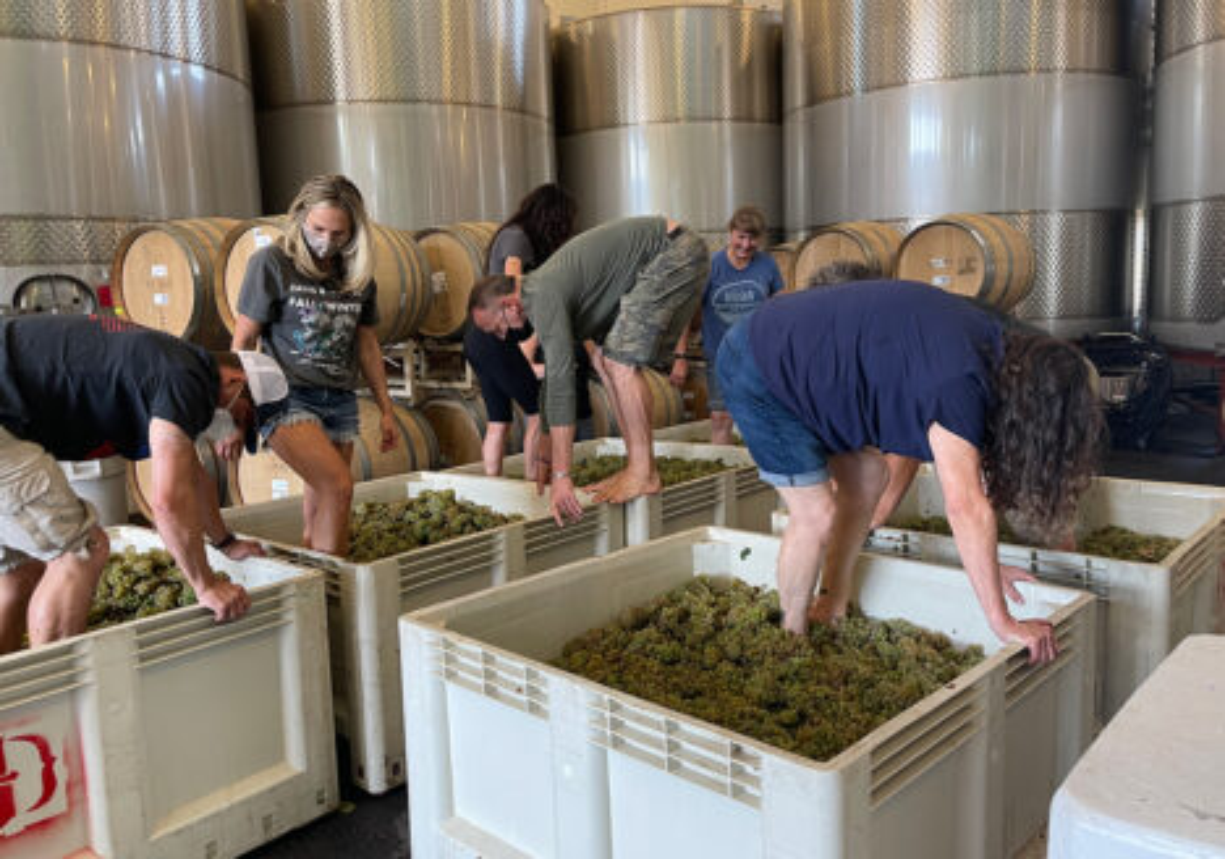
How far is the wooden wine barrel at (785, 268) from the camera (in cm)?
702.0
